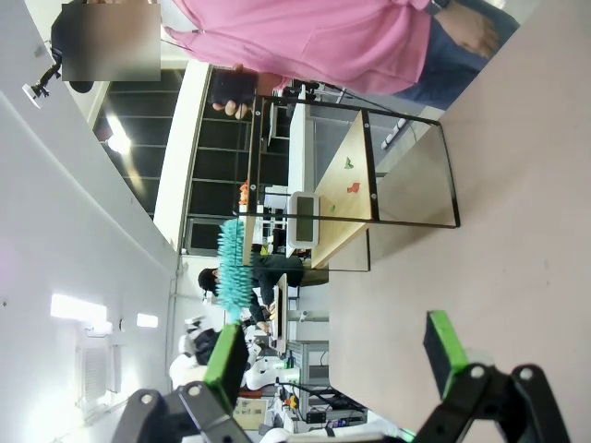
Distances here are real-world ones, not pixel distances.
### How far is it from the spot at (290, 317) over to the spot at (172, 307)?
2.9 metres

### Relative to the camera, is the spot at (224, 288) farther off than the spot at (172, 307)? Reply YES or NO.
NO

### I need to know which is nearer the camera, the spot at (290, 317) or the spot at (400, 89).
The spot at (400, 89)

